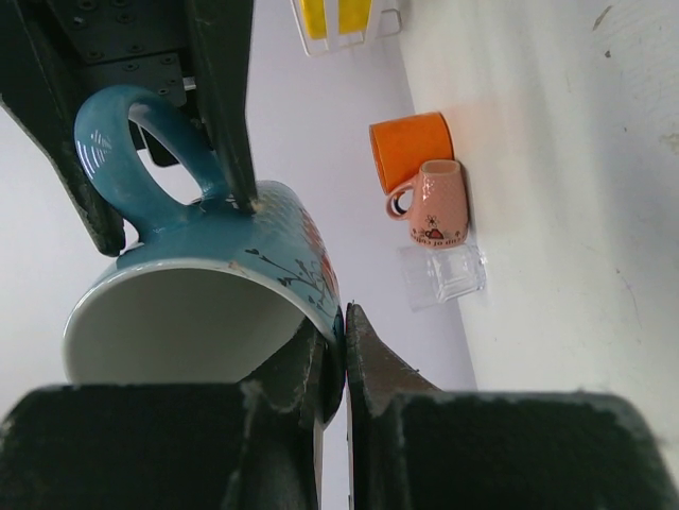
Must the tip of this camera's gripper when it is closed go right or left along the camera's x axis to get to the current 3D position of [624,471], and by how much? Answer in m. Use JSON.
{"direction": "right", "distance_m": 0.021}

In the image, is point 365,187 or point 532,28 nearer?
point 532,28

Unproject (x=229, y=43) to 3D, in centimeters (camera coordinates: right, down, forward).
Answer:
(-3.3, -6.4, 12.2)

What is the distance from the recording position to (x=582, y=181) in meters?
0.24

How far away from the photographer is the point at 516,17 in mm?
263

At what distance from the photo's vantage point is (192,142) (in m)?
0.14

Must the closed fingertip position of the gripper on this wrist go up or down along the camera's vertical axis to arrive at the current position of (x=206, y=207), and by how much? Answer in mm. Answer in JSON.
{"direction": "up", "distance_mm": 35}

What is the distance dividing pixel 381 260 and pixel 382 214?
79 millimetres

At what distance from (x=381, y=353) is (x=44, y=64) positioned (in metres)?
0.12

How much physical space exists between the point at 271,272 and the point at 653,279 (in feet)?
0.62

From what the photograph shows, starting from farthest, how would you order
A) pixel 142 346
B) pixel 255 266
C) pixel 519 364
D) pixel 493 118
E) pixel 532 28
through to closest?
1. pixel 519 364
2. pixel 493 118
3. pixel 532 28
4. pixel 142 346
5. pixel 255 266

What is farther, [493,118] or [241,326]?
[493,118]

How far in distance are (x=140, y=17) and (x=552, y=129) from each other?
0.23 meters

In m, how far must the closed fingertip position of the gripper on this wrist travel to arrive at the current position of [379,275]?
0.57

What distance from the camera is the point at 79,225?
0.70 meters

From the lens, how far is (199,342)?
0.16m

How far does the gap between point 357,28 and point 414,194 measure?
229mm

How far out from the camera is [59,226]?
0.70 meters

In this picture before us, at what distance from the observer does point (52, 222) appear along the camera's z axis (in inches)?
27.67

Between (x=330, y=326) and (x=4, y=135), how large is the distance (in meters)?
0.82

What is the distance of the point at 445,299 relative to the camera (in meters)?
0.50

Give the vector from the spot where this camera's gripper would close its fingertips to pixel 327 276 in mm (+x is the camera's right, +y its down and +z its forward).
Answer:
(-4, -12, -15)

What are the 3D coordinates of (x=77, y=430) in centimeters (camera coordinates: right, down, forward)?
(-2.1, 1.3, 3.2)

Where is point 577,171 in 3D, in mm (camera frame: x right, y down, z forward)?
(138, -51, 239)

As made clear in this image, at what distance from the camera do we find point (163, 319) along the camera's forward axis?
147mm

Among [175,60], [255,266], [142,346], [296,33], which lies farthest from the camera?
[296,33]

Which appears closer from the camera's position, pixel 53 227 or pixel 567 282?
pixel 567 282
